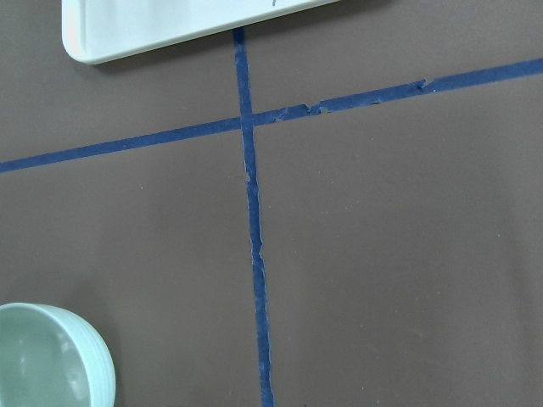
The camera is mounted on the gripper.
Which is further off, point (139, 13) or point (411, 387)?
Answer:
Point (139, 13) is more distant.
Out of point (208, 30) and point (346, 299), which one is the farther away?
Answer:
That would be point (208, 30).
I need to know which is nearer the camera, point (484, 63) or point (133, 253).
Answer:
Point (484, 63) is the nearer one.
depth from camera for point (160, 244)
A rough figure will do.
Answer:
Estimated at 32 cm.
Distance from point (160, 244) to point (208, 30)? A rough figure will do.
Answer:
About 18 cm.
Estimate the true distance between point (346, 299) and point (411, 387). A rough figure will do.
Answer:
~7 cm
